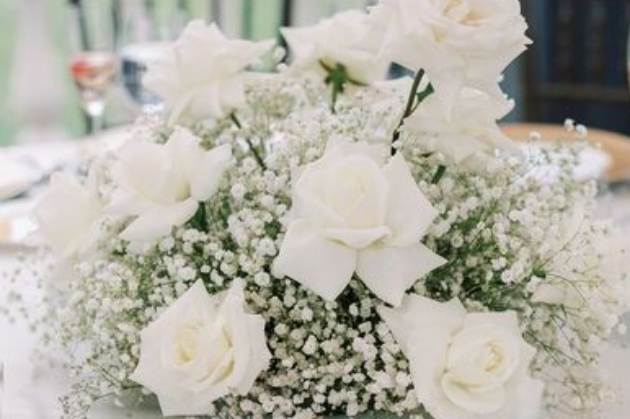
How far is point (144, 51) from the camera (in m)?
2.131
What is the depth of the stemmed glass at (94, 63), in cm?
213.1
